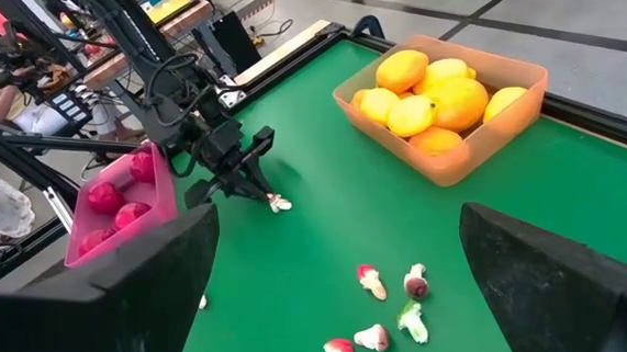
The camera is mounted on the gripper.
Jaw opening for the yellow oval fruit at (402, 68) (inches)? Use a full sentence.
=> Width-wise, the yellow oval fruit at (402, 68) comes in at 3.0 inches.
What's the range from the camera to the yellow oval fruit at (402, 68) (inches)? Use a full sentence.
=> From where the picture was taken, the yellow oval fruit at (402, 68) is about 20.5 inches away.
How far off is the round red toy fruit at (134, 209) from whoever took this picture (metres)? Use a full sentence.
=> The distance between the lens and the round red toy fruit at (134, 209) is 0.629 metres.
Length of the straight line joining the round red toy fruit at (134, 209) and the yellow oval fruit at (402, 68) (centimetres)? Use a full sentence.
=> The distance separating the round red toy fruit at (134, 209) and the yellow oval fruit at (402, 68) is roughly 50.6 centimetres.
